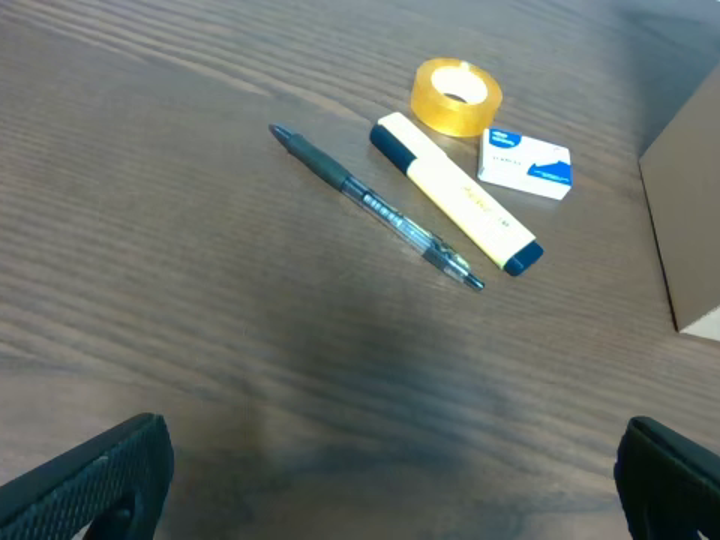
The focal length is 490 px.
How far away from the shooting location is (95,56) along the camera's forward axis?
0.286 metres

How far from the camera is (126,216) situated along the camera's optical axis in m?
0.232

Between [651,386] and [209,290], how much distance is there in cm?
21.2

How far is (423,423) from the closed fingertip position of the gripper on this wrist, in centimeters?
11.1

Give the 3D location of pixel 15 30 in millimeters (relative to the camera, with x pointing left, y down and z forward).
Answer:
(195, -136, 287)

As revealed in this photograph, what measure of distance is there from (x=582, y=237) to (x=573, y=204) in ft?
0.081

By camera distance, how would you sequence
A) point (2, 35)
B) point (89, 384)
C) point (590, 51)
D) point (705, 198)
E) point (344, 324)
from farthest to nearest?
point (590, 51), point (2, 35), point (705, 198), point (344, 324), point (89, 384)

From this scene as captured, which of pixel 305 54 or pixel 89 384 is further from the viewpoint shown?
pixel 305 54

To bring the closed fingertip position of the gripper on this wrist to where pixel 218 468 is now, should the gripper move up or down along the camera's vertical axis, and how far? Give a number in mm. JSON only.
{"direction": "down", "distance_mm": 39}

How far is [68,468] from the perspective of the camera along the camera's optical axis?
73mm

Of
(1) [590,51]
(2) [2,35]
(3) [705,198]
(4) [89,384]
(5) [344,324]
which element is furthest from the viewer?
(1) [590,51]

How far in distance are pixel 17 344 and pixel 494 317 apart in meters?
0.200

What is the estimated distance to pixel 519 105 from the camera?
32.9 cm

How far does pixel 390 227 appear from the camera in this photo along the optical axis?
251 millimetres

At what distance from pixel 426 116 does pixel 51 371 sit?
0.231 metres

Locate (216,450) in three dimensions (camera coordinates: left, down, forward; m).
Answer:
(0.053, 0.067, 0.183)

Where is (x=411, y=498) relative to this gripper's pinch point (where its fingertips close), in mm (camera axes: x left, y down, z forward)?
(-14, 53, 89)

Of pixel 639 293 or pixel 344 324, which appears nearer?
pixel 344 324

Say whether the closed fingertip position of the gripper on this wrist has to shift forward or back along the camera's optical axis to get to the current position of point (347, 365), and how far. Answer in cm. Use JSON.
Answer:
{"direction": "forward", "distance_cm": 11.4}

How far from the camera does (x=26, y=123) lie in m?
0.252

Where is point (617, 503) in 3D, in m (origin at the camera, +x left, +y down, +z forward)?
(-0.106, 0.096, 0.193)

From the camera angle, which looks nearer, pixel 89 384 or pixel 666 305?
pixel 89 384

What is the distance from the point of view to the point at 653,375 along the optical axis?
22.8 cm

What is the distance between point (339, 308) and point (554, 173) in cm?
15.1

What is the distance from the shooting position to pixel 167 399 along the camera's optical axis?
0.627ft

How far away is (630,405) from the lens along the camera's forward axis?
0.714 ft

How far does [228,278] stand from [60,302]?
0.217 feet
